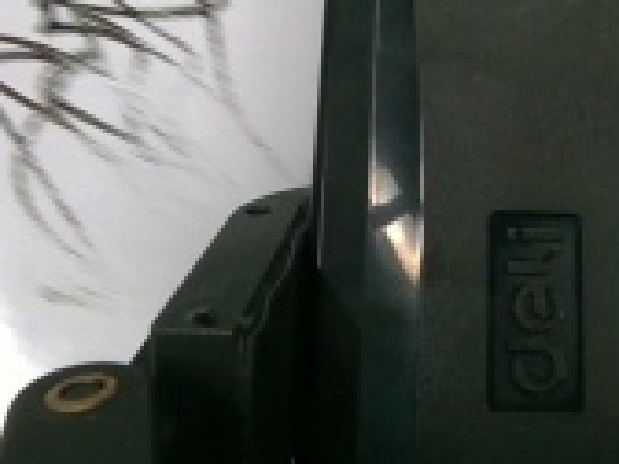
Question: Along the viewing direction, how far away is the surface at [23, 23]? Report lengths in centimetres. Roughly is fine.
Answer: 13 centimetres

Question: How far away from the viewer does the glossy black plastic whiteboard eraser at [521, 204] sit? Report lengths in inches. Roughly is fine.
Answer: 3 inches

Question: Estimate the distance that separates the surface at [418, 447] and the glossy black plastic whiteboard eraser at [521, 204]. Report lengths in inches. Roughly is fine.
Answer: 1 inch

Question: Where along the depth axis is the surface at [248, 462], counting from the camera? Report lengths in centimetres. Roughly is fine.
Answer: 7 centimetres

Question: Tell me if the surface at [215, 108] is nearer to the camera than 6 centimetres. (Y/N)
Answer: N

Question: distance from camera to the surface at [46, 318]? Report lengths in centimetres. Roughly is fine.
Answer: 12 centimetres

